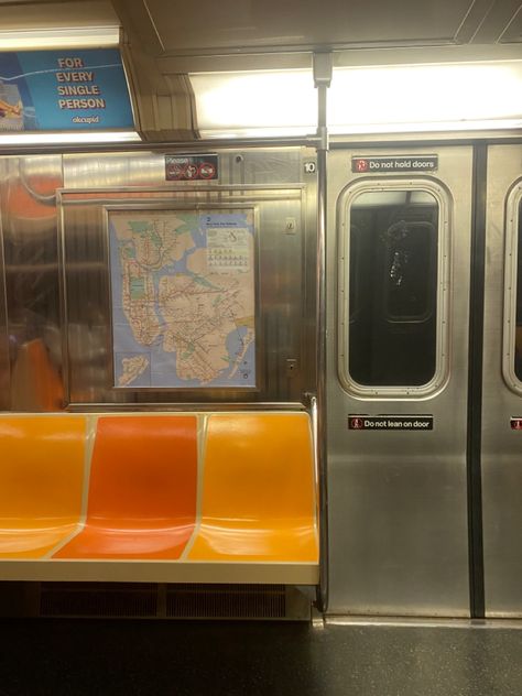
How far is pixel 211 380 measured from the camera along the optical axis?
3096mm

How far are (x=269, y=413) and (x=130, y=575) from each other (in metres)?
1.10

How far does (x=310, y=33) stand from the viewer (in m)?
2.05

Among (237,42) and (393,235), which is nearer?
(237,42)

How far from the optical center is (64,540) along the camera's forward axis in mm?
2658

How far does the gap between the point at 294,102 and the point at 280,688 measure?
289 centimetres

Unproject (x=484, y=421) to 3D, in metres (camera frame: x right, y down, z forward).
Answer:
(1.29, 0.42, 3.05)

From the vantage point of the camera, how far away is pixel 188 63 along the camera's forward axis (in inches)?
91.7

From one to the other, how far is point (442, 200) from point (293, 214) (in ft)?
2.77

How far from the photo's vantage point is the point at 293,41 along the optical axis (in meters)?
2.11

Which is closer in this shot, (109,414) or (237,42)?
(237,42)

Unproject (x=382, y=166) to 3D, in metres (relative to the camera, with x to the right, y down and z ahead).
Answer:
(0.69, -1.02, 2.98)

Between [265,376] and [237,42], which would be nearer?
[237,42]

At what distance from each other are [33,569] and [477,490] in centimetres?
237

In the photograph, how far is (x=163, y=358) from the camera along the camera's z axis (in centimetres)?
311

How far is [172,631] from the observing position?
2902mm

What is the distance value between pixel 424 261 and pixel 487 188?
1.73 feet

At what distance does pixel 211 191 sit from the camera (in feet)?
9.84

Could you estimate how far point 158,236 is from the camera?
9.97 feet

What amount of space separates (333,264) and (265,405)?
902mm

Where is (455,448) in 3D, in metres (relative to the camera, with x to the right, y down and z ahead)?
(1.13, 0.58, 3.07)
